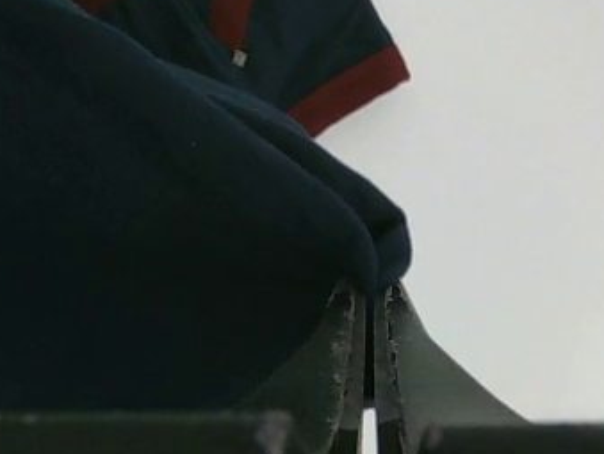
the navy cloth at pixel (x=36, y=175) further from lens than pixel (x=585, y=316)
Answer:
no
Of the two, pixel (x=451, y=95) and pixel (x=246, y=294), which one is farther back?
Answer:
pixel (x=451, y=95)
